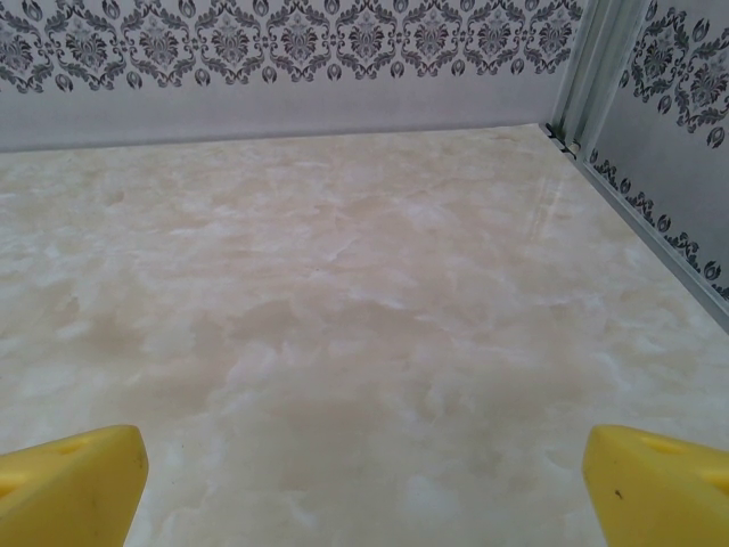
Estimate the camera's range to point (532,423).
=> 205 millimeters
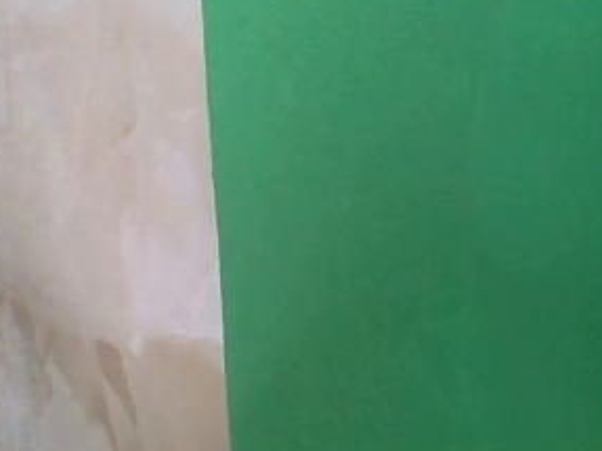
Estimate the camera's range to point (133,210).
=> 111 millimeters
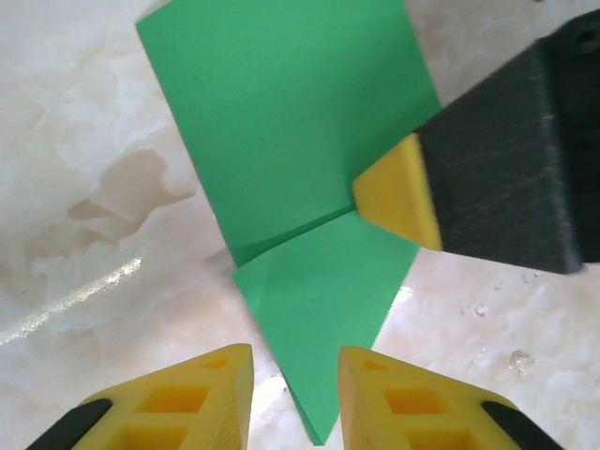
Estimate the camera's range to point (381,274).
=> 169 millimeters
